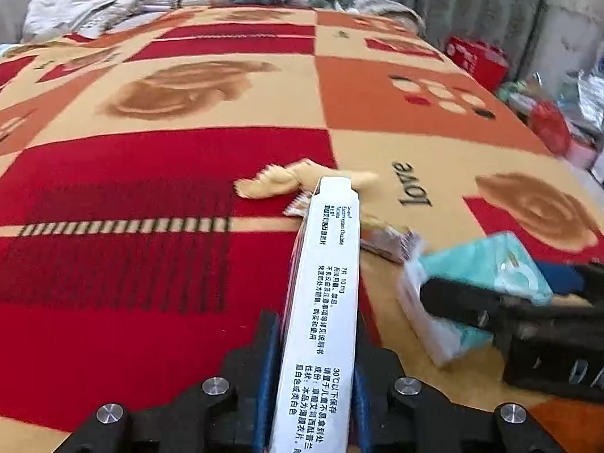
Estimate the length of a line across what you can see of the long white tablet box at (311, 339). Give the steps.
Real size ≈ 2.1 cm
Opposite edges: (284, 336), (355, 345)
Size in pixels = sqrt((355 - 284)^2 + (345 - 336)^2) = 72 px
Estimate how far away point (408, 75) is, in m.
0.469
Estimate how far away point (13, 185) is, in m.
0.222
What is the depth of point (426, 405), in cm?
7.1
